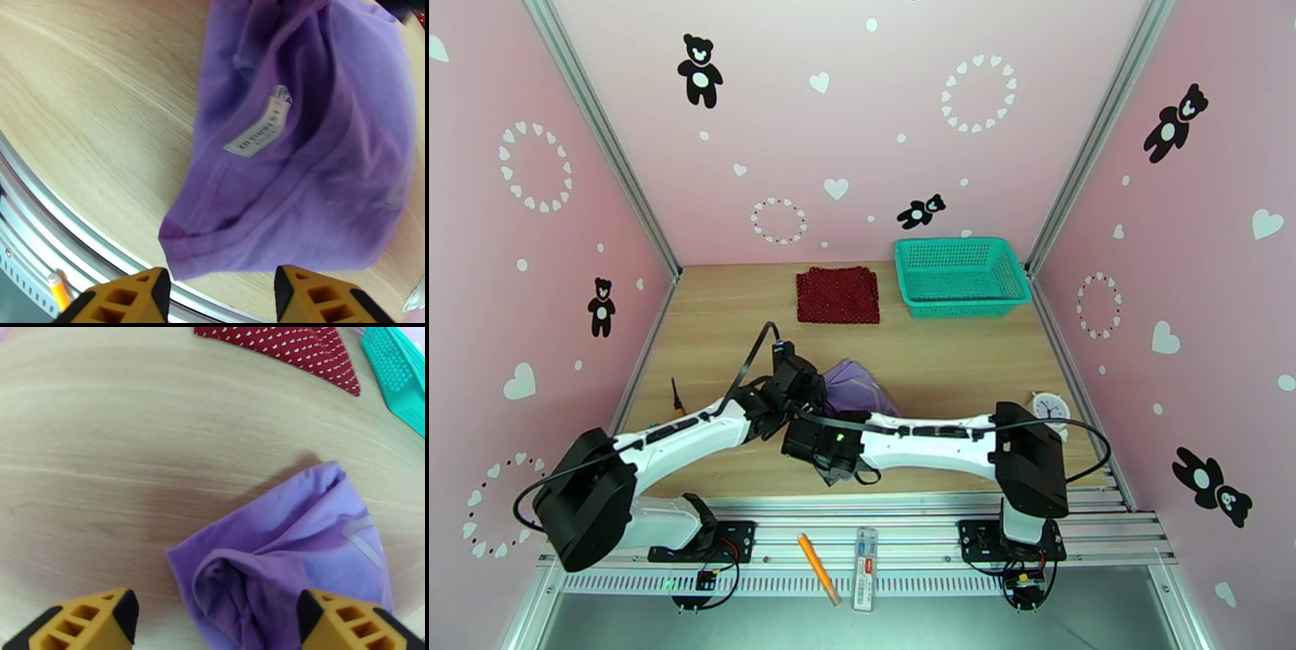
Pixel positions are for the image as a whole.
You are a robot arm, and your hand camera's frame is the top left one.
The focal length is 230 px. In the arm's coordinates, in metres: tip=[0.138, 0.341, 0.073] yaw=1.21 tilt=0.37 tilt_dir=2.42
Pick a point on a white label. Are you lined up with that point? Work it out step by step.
White label: pixel (261, 136)
Spot straight below the gripper: (213, 241)
Gap right in the image ≈ 0.020 m
Gap up in the image ≈ 0.061 m
Image right, in the arm's axes = (cos(yaw), sin(yaw)) = (cos(1.21), sin(1.21)) = (0.353, 0.936)
Image up, in the arm's axes = (-sin(yaw), cos(yaw)) = (-0.936, 0.353)
Move = gap right × image right + gap up × image up = 0.020 × (0.353, 0.936) + 0.061 × (-0.936, 0.353) = (-0.050, 0.040) m
Goal = tip + move = (0.138, 0.341) + (-0.050, 0.040) = (0.088, 0.381) m
Distance to move = √((-0.050)² + 0.040²) = 0.064 m
Lined up (within 0.02 m)? 0.064 ≥ 0.02, so no
